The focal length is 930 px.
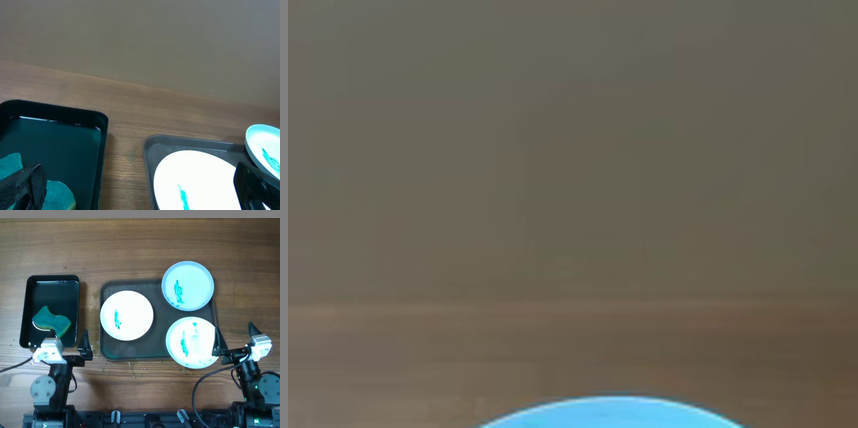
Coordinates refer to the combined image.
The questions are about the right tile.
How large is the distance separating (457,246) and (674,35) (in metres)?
0.214

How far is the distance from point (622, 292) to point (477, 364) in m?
0.117

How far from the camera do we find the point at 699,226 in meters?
0.602

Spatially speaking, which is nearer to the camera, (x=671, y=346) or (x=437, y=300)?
(x=671, y=346)

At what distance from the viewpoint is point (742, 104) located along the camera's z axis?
56.4 centimetres

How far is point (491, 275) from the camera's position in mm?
658

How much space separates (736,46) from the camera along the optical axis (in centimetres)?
55.3

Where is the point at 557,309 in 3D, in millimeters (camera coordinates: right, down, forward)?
(-9, 66, 636)

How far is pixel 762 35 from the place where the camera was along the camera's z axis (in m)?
0.547

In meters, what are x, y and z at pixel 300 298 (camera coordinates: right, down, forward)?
(-0.201, 0.065, 0.712)

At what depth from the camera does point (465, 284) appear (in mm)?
667

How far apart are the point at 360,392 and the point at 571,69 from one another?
0.770 ft

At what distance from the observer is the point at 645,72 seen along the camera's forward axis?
57.5 centimetres

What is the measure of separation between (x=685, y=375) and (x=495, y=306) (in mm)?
178

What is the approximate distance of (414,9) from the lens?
0.603 meters

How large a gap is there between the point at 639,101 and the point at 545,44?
0.220 ft

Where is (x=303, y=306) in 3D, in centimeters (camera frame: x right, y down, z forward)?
(-19.7, 7.0, 70.5)

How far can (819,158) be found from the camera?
1.846 feet

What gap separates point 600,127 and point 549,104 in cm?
3.5
